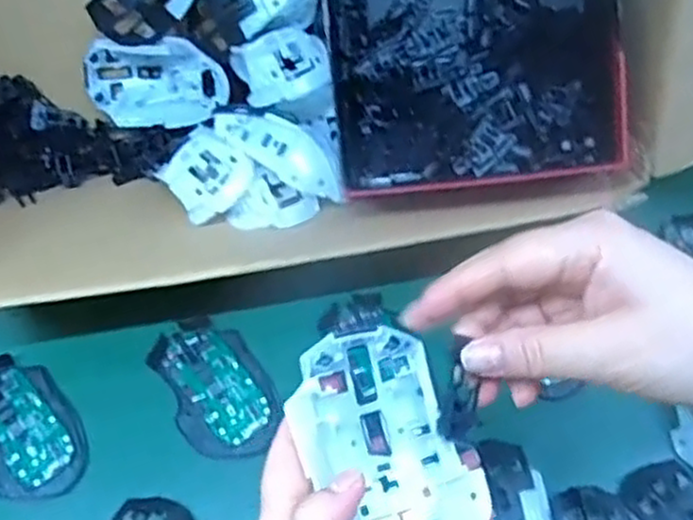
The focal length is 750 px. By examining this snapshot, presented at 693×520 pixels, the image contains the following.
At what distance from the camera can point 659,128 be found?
0.504 metres

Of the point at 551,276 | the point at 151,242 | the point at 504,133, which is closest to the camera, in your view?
the point at 551,276

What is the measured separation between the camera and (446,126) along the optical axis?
522 millimetres

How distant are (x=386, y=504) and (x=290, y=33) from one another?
1.162 ft

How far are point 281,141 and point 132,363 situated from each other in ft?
0.687

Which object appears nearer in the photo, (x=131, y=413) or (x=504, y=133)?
(x=504, y=133)

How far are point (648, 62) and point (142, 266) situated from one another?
0.419 m

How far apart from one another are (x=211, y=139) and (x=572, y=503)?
36.5 cm

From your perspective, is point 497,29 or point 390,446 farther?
point 497,29

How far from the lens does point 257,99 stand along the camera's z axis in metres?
0.538

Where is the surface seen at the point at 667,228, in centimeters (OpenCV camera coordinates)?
(27.5, -2.7, 62.9)

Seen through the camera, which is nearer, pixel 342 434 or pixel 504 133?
pixel 342 434

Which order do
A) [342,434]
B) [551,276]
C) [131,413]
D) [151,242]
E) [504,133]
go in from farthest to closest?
[151,242] → [131,413] → [504,133] → [342,434] → [551,276]

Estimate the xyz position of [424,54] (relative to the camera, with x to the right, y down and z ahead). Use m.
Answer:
(0.057, -0.151, 0.553)

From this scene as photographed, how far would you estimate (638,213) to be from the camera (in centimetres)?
63.3

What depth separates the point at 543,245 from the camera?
275 millimetres

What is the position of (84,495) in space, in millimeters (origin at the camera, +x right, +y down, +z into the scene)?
(-191, 172, 548)

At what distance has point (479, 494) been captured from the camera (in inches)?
11.85

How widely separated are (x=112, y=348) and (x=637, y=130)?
423mm

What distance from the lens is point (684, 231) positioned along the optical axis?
0.621 meters

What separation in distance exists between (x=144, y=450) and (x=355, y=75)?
0.317 m

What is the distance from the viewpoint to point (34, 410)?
567 millimetres

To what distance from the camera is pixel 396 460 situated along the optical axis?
0.331 m
